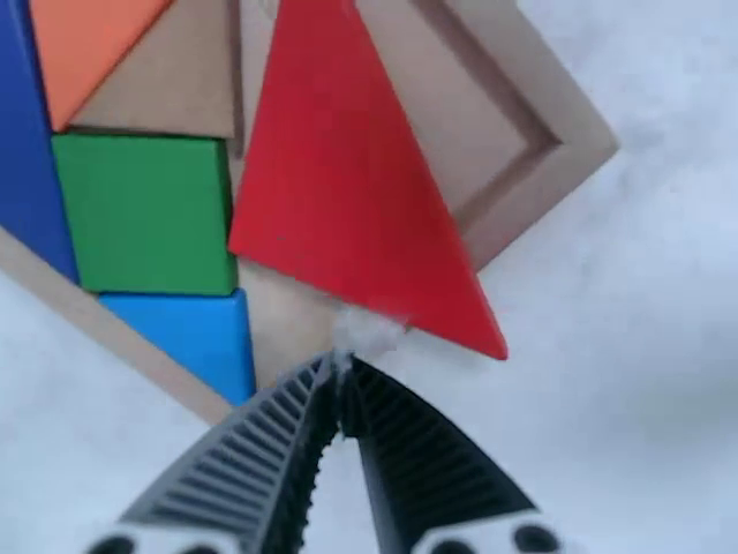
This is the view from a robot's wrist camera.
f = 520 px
From the viewpoint of this shot, is pixel (x=348, y=55) under 27 cm away? Format: JSON
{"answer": true}

Tell me the distance from the viewpoint to pixel (x=420, y=85). [cm] Format: JSON
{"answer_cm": 11.3}

Could you estimate how far pixel (x=223, y=185) is from the camera in cm? Format: JSON
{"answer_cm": 12.2}

Camera-to-pixel (x=330, y=487) range in cm? Format: JSON
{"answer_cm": 16.0}

how far away is pixel (x=540, y=456) from the camera in this shot
[cm] Format: JSON
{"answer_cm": 15.2}

Is pixel (x=396, y=443) located more distant from the camera compared to pixel (x=197, y=388)? Format: JSON
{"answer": false}

